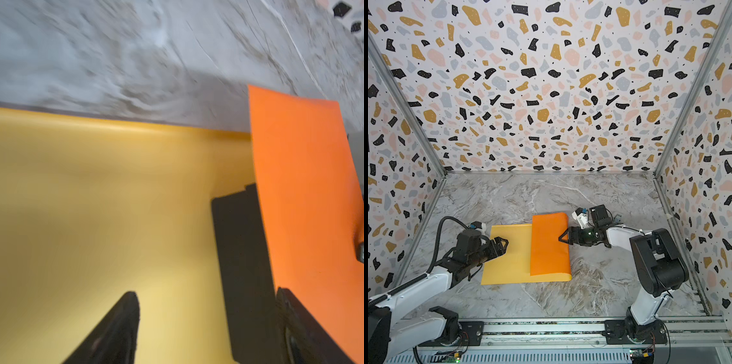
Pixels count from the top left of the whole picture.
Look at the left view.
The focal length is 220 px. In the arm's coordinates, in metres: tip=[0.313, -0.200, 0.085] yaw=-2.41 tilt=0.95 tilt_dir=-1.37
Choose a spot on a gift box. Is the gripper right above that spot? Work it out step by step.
Gift box: at (238, 245)
Spot straight below the gripper: (149, 282)
Offset right in the picture ≈ 0.058 m
Offset up in the picture ≈ 0.024 m
Picture right, in the arm's axes = (cos(yaw), sin(yaw)) = (cos(-2.41), sin(-2.41)) = (-0.744, -0.668)
Picture up, in the arm's axes = (-sin(yaw), cos(yaw)) = (0.668, -0.744)
Move = offset right × picture right + offset up × picture up = 0.058 × (-0.744, -0.668) + 0.024 × (0.668, -0.744) = (-0.027, -0.057) m
Goal = tip + move = (0.313, -0.200) + (-0.027, -0.057) = (0.286, -0.257) m
Length of the move = √((-0.027)² + (-0.057)²) = 0.063 m
Lined up (within 0.02 m)? 0.063 ≥ 0.02, so no
